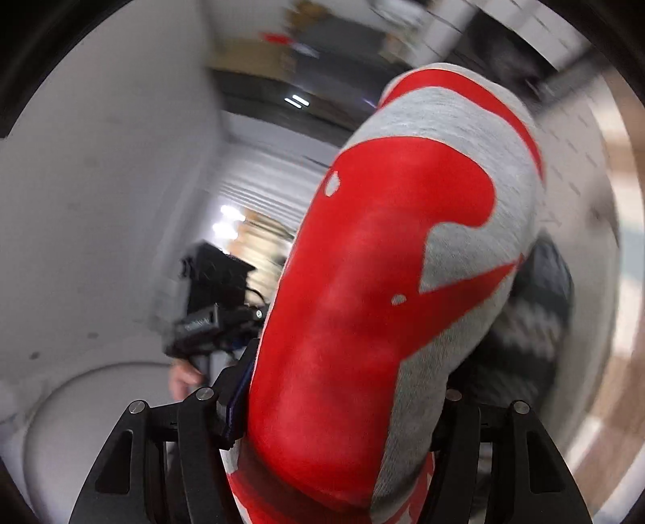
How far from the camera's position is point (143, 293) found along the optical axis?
2342 millimetres

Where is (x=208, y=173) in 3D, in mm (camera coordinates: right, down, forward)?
(-1541, -1322, 2699)

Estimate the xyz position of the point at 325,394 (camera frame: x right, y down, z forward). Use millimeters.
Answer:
(-1, 32, 63)

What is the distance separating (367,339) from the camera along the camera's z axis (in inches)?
2.50

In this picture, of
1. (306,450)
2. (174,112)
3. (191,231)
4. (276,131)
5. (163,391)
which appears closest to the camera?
(306,450)

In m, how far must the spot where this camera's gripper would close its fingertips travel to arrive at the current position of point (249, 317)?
0.107

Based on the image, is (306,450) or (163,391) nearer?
(306,450)

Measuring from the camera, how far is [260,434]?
0.069m

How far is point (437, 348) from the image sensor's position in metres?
0.064

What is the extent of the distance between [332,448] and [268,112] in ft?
8.537

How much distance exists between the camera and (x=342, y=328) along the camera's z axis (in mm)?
65

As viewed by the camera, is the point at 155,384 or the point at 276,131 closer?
the point at 155,384

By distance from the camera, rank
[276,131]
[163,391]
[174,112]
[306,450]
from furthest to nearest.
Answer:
[276,131], [163,391], [174,112], [306,450]

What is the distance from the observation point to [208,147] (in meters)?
2.384

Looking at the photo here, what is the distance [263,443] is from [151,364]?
2877 mm

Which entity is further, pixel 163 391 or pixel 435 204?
pixel 163 391

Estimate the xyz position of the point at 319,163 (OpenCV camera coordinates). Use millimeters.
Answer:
(-110, -1312, 2653)

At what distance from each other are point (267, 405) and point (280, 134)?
2799 millimetres

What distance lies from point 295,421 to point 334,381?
0.018 meters

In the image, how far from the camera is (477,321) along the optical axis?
67 mm

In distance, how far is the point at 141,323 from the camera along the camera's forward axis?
2.450 m

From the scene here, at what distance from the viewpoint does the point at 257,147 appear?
109.41 inches

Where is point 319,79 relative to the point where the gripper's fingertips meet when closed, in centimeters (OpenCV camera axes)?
(-7.1, -137.8, 115.7)

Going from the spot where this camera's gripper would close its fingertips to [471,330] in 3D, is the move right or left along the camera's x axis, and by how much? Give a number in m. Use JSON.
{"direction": "right", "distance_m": 0.043}

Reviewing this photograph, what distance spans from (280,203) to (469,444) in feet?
9.912

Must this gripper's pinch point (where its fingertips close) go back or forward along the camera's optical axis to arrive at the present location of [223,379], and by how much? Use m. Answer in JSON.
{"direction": "back", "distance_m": 0.040}
